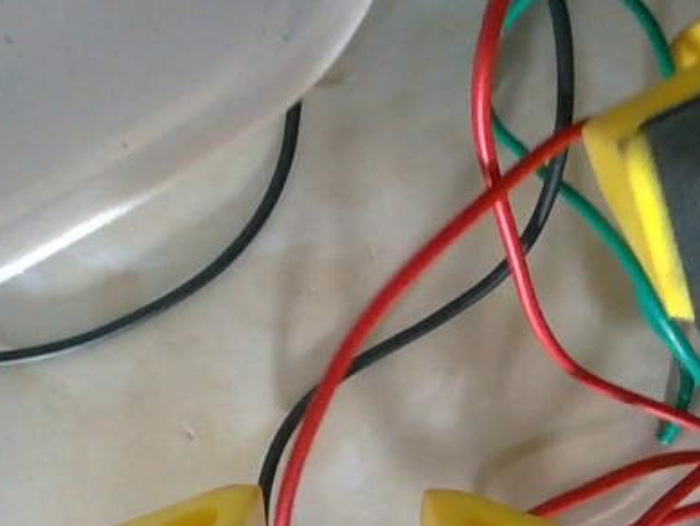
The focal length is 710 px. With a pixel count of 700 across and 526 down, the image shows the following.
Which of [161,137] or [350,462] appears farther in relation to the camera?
[350,462]

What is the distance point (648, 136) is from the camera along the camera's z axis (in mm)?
96

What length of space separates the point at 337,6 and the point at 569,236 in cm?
9.4

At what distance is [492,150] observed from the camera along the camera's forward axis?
0.517 feet

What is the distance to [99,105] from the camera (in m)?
0.154

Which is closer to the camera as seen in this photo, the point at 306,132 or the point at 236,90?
the point at 236,90

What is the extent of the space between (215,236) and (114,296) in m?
0.026

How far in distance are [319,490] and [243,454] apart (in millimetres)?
19

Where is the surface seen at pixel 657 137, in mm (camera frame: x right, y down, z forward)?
(41, -17, 95)

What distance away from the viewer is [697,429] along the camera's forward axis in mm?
164

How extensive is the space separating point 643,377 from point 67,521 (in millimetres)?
136

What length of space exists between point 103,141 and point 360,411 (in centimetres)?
8.3

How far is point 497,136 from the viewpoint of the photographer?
6.52 inches

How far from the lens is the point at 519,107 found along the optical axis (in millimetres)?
167

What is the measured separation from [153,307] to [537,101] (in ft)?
0.329

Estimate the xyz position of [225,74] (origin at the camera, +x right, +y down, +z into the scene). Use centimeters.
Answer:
(-2.8, -4.2, 15.6)

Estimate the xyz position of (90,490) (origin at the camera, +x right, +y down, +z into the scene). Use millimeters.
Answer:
(-57, 50, 153)

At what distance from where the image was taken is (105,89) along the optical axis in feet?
0.506

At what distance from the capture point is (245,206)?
6.26 inches

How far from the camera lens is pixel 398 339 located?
0.529ft

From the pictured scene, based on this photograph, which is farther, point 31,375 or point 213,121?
point 31,375
